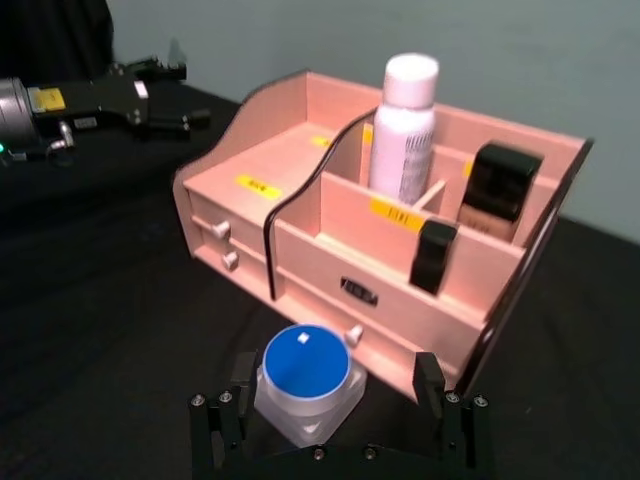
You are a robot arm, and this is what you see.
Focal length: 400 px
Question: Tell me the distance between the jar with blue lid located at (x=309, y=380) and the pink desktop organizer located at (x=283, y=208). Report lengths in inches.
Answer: It comes to 4.9 inches.

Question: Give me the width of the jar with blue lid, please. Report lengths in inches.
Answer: Around 2.6 inches, I'd say.

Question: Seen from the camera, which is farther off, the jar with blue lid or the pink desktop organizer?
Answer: Looks like the pink desktop organizer.

